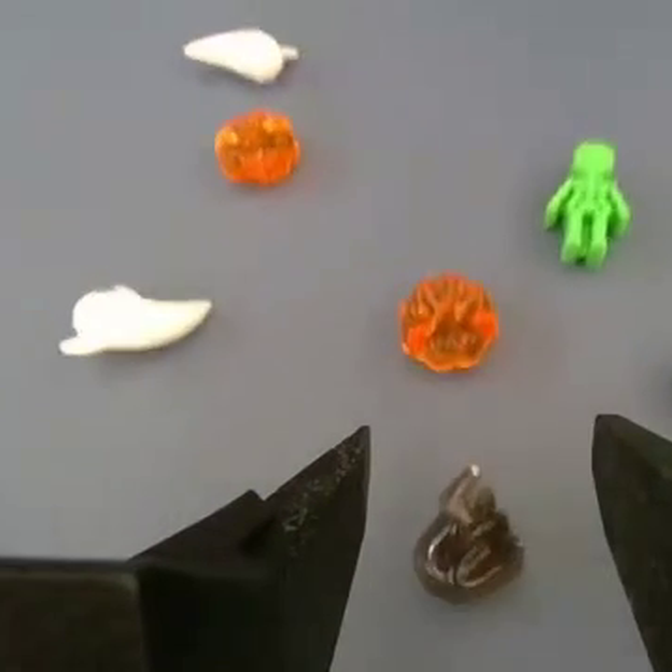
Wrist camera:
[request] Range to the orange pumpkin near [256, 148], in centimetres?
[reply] The camera is 17.3 cm from the orange pumpkin near [256, 148].
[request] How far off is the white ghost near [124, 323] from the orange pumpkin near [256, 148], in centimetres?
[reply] roughly 6.3 cm
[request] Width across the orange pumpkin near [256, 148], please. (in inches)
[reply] Approximately 0.9 in.
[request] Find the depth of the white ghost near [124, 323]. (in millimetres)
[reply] 148 mm from the camera.
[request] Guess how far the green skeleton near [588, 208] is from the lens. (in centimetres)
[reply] About 15.4 cm from the camera.
